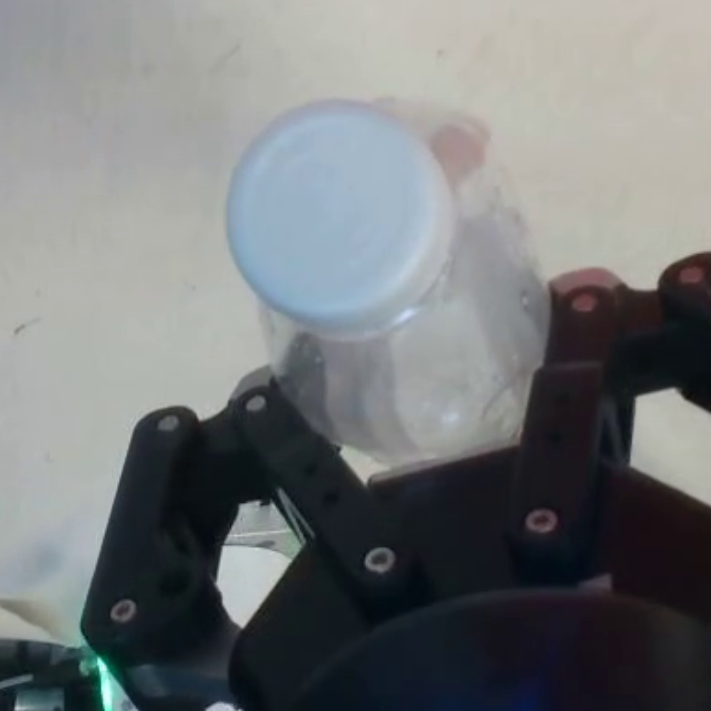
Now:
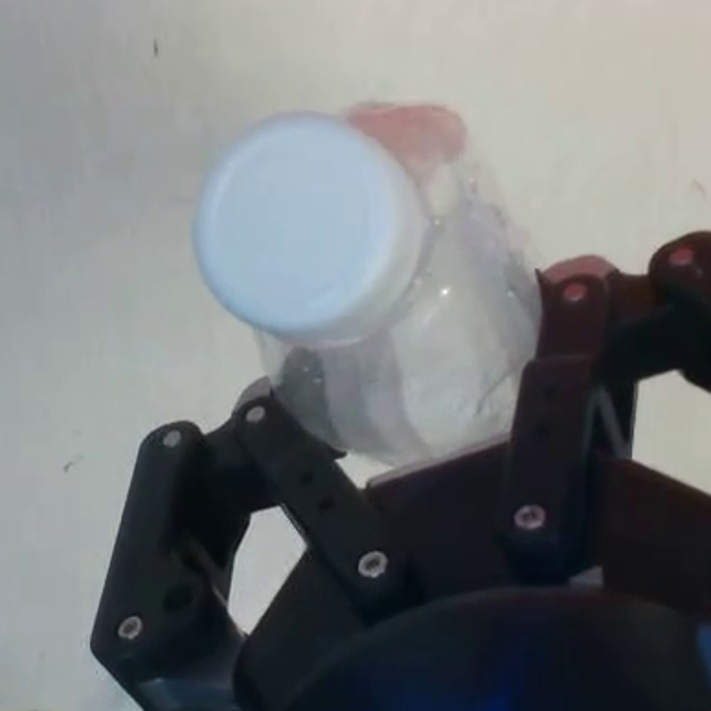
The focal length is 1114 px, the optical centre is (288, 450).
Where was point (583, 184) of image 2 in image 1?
[658, 48]
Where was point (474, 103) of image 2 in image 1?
out of view
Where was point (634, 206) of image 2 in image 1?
[702, 78]
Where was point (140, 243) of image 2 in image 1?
[153, 73]
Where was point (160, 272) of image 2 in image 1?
[170, 110]
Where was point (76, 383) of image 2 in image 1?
[46, 233]
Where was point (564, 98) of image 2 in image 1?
out of view
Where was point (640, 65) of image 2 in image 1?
out of view
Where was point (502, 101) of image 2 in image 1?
out of view
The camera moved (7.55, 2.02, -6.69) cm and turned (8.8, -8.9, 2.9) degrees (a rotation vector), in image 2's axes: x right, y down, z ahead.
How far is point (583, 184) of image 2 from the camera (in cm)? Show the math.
Match in image 1: (658, 48)
Lens distortion: small
With the camera's turn undone = (658, 48) rotated by (-8.8, 8.9, -2.9) degrees = (823, 191)
Parallax in x = 823 − 583 = 240 px
Pixels from centre = 823 − 288 = 535 px
Depth = (focal length × move right − pixels from centre × move ahead) ÷ parallax = (1114 × 7.55 − 535 × (-6.69)) ÷ 240 = (8410.7 − (-3579.15)) ÷ 240 = 11989.85 ÷ 240 = 50.0 cm
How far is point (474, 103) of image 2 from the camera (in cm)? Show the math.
Match in image 1: out of view, so can't triangulate
Estimated depth ≈ 46.3 cm
